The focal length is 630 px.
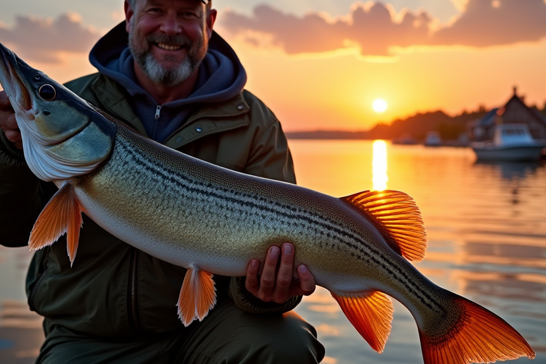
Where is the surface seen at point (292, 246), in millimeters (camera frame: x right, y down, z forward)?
(87, 299, 2917)

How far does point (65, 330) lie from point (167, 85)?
1.55 meters

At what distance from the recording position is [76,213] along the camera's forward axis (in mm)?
2924

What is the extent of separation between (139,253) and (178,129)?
734 mm

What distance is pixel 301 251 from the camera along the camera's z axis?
116 inches

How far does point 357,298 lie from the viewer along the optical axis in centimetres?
306

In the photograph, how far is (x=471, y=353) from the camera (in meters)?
2.90

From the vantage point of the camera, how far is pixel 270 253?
290cm

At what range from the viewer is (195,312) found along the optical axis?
2.90 meters

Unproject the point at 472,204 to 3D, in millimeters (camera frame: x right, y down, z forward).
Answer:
(6328, 721, 20462)

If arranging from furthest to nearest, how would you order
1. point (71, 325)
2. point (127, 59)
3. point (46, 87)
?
point (127, 59) > point (71, 325) > point (46, 87)

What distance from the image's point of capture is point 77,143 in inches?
111

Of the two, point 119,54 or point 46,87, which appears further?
point 119,54

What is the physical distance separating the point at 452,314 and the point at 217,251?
111 centimetres

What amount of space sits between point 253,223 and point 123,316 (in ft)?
3.06

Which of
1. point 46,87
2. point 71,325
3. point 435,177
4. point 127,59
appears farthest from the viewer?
point 435,177

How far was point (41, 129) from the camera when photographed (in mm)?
2826

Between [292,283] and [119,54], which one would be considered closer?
[292,283]

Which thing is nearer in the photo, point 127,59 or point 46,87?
point 46,87

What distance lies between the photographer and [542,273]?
35.2 ft

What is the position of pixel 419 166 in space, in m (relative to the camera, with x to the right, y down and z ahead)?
(10.74, -1.14, 47.14)

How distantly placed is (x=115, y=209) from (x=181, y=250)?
360 mm

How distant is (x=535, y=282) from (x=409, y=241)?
785 centimetres
